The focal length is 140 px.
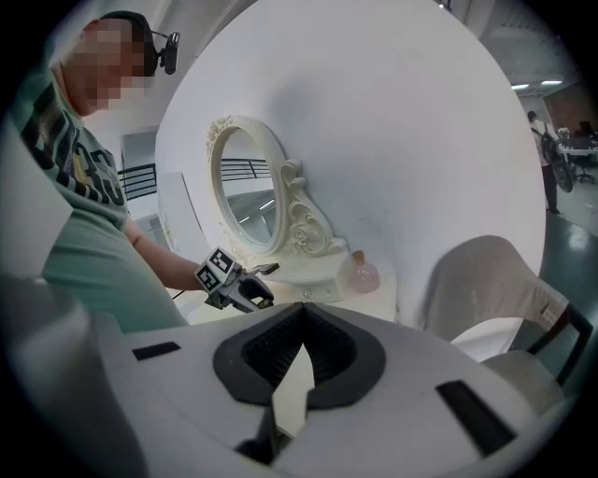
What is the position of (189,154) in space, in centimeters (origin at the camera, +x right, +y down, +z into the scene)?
(-91.8, -66.0, 89.4)

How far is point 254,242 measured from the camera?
0.72m

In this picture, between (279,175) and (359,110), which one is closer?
(359,110)

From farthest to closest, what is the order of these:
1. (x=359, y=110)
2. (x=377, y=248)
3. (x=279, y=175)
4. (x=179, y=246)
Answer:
(x=179, y=246), (x=279, y=175), (x=377, y=248), (x=359, y=110)

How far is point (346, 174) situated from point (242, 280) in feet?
1.31

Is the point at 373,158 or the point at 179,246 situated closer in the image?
the point at 373,158

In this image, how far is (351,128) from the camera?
30.1 centimetres

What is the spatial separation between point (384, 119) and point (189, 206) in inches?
61.60

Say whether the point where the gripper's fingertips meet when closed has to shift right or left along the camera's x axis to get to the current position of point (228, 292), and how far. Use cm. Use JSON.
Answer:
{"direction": "left", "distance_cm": 16.0}

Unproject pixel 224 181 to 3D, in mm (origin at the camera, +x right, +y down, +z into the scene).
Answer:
(-434, -303, 728)

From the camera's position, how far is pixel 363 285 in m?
0.34

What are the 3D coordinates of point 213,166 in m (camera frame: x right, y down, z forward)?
(-0.482, -0.376, 0.669)

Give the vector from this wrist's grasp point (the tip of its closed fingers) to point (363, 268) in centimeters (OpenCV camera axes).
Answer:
(17.1, 3.7, 23.5)

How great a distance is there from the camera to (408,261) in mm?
340

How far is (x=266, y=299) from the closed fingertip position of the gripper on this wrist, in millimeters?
293

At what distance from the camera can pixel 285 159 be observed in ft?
1.46

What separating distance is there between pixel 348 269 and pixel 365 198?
7.98 inches

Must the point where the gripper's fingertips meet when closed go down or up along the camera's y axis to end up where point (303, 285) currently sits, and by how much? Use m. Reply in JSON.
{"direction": "down", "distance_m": 0.094}

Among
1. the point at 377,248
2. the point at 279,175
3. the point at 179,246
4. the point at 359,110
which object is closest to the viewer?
the point at 359,110

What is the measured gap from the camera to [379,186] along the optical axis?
1.052ft

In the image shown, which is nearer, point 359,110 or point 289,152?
point 359,110

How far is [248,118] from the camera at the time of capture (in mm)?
430

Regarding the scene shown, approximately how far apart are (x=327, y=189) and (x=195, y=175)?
1096 millimetres

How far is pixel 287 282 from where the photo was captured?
1.370ft

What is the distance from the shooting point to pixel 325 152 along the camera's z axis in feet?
1.18

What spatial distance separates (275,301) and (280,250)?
20.2 centimetres

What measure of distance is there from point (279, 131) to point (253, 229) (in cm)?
47.7
